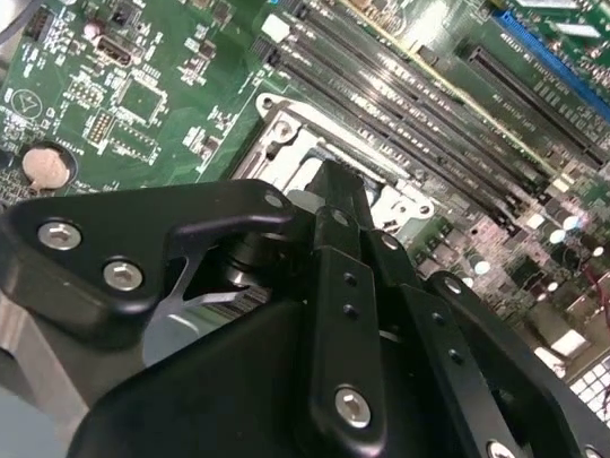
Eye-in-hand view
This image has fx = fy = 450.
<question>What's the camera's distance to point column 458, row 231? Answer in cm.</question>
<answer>22.8 cm.</answer>
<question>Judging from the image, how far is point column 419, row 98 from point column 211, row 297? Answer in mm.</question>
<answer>136 mm.</answer>
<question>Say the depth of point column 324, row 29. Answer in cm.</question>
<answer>17.9 cm.</answer>
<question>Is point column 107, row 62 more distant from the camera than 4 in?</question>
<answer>Yep.</answer>
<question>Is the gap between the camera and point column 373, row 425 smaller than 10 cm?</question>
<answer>Yep.</answer>
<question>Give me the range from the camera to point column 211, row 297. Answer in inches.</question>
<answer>4.4 in.</answer>
